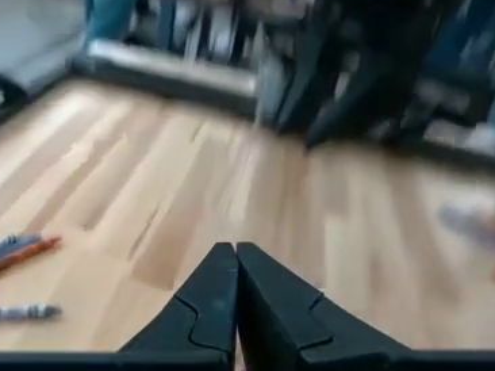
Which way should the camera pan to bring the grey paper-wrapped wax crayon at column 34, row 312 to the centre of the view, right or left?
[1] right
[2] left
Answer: 2
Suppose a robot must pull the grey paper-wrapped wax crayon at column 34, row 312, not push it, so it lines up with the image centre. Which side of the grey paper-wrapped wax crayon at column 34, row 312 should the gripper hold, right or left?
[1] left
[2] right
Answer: 2
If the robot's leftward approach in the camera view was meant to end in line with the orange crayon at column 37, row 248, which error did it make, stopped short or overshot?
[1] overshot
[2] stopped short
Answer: 2
